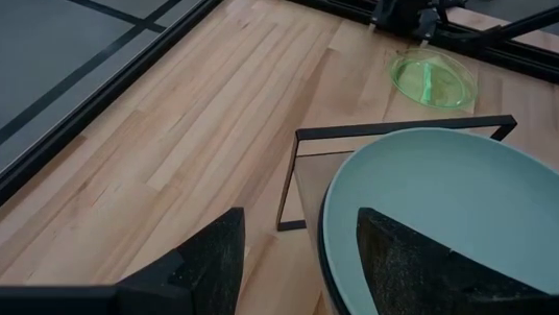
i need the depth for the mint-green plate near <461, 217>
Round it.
25 centimetres.
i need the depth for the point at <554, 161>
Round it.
53 centimetres.
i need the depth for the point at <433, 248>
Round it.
8 centimetres.
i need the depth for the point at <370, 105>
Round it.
57 centimetres.
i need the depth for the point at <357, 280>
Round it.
20 centimetres.
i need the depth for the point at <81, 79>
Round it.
179 centimetres.
